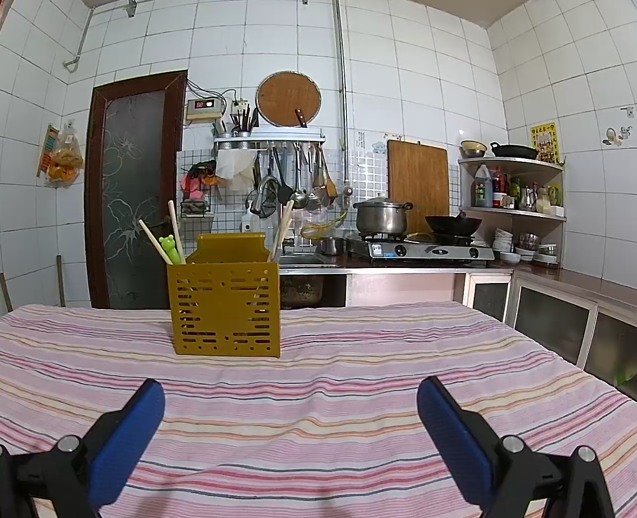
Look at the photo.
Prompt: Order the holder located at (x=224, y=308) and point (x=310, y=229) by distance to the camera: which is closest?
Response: the holder located at (x=224, y=308)

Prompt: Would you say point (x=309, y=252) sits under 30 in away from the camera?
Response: no

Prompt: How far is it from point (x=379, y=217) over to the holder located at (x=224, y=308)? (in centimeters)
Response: 111.3 cm

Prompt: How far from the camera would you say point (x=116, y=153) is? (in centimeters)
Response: 151.1 cm

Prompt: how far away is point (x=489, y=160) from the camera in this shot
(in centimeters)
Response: 170.1 cm

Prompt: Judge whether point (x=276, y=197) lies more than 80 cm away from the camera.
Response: yes

